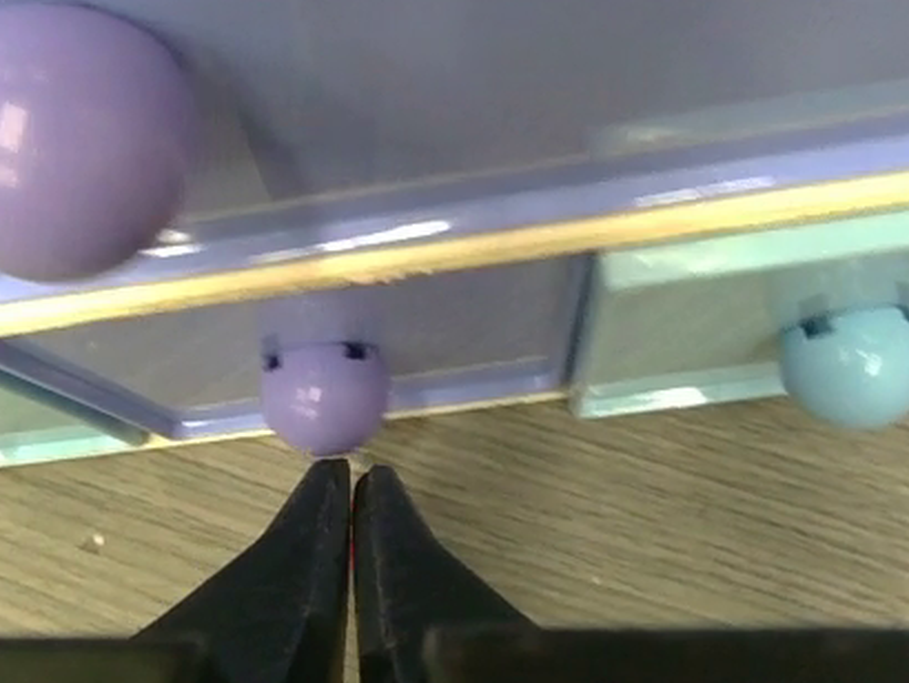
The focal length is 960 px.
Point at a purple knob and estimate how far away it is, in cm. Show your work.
Location: (47, 103)
Opposite edges: (48, 5), (48, 280)
Size in pixels = 280 - 5 = 275 px
Real size ≈ 1.7 cm
Distance from the camera = focal length * real size / size in pixels = 960 * 1.7 / 275 = 5.9 cm
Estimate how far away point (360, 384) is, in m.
0.136
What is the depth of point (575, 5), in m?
0.066
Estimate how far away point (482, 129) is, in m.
0.080
